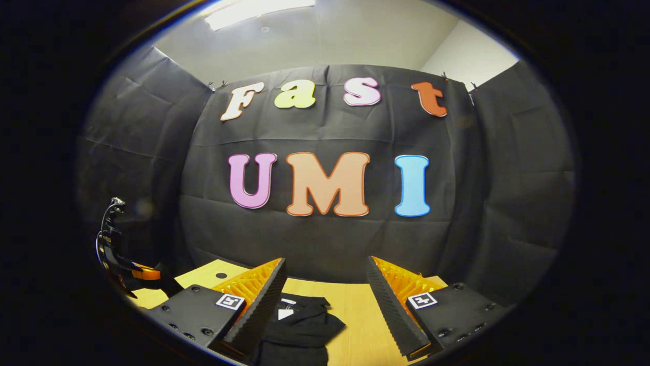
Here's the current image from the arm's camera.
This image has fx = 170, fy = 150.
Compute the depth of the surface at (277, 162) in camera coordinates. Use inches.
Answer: approx. 29.6 inches
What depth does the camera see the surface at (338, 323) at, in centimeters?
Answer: approx. 32.8 centimeters
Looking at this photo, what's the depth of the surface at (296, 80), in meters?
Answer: approx. 0.814 meters
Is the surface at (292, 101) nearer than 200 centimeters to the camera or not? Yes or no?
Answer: yes
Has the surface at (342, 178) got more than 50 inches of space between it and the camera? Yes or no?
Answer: no
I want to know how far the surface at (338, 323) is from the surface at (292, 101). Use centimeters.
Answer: approx. 107.5 centimeters
